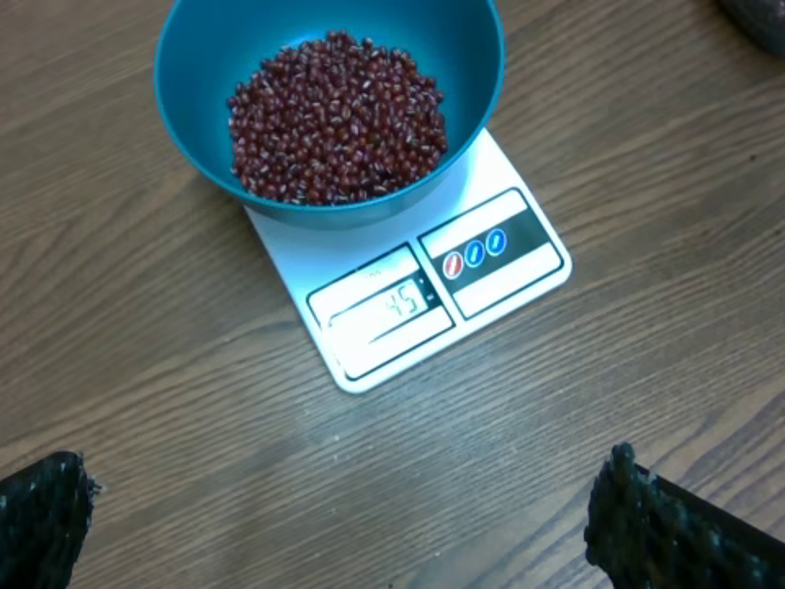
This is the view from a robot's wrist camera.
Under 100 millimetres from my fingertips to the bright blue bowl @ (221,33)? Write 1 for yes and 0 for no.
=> 0
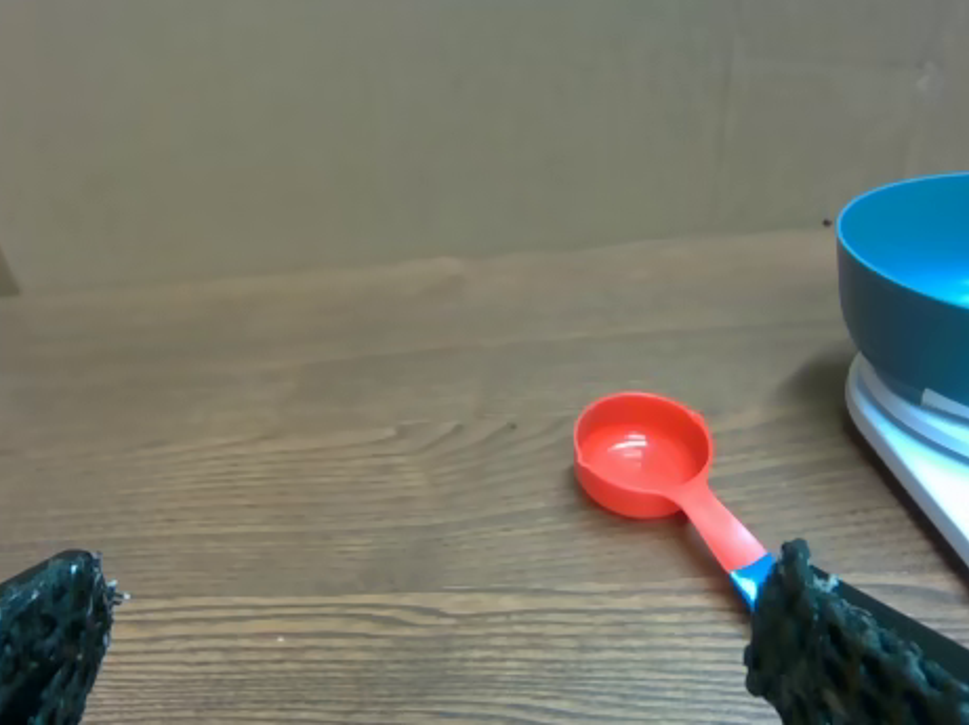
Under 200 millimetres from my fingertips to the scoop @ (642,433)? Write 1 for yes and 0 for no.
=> 0
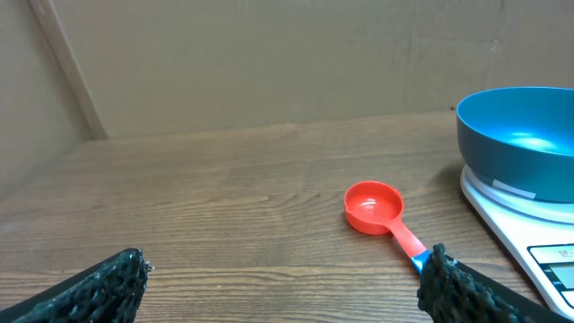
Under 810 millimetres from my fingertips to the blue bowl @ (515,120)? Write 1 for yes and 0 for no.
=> 1
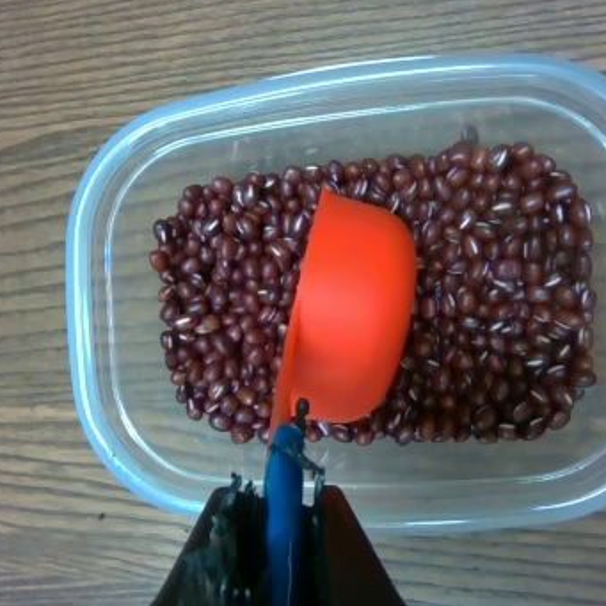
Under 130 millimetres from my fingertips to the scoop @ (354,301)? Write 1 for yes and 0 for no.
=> 1
